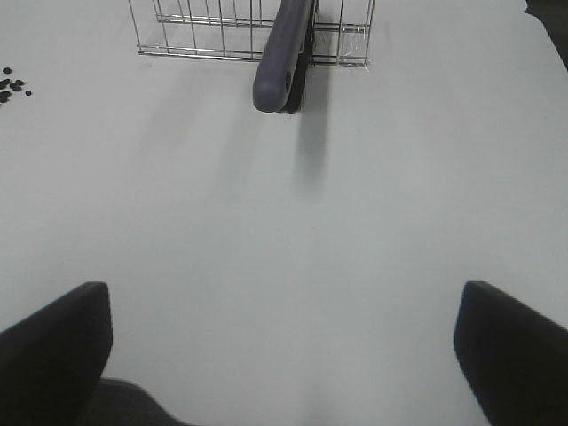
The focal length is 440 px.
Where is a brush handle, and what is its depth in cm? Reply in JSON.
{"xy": [285, 44], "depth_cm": 36.0}
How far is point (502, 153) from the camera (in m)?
0.476
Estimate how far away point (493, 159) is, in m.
0.470
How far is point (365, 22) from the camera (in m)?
0.629
